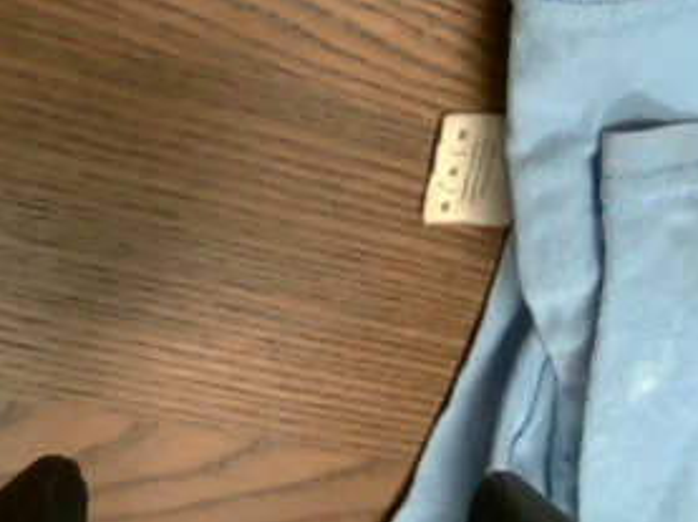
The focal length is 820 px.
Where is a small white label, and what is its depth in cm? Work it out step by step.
Location: (467, 187)
Opposite edges: (467, 114), (467, 223)
Apparent size = 223 - 114 = 109 px
Physical size ~ 2.6 cm
Distance = focal length * physical size / apparent size = 820 * 2.6 / 109 = 19.6 cm
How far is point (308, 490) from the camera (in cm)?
21.9
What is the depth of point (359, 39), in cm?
17.1
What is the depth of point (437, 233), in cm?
19.3
